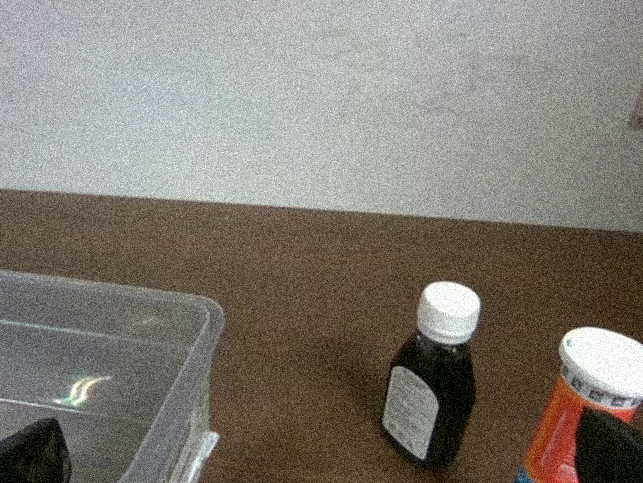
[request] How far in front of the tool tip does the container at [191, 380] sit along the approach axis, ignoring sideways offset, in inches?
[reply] About 4.0 inches.
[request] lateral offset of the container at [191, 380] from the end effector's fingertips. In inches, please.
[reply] Left: 1.9 inches.
